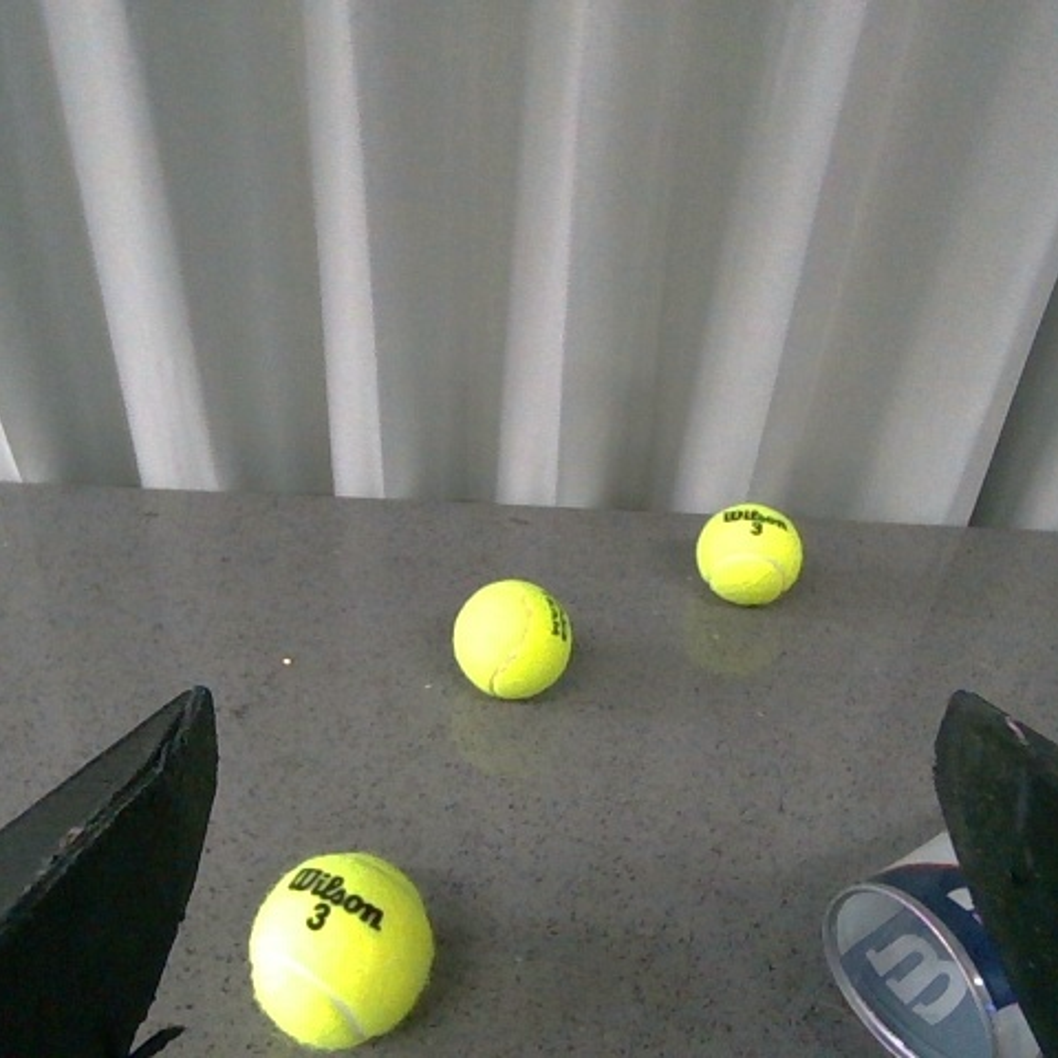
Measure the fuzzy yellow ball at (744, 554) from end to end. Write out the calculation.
Real span ≈ 6.7 cm
Endpoints: (697, 554), (801, 554)
Span in the image = 801 - 697 = 104 px
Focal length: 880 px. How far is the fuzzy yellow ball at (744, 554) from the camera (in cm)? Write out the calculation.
Distance from the camera = focal length × real span / span in the image = 880 × 6.7 / 104 = 56.7 cm
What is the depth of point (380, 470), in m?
0.69
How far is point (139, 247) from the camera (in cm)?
58.9
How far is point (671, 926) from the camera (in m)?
0.38
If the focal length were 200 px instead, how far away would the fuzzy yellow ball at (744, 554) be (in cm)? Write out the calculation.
Distance from the camera = focal length × real span / span in the image = 200 × 6.7 / 104 = 12.9 cm
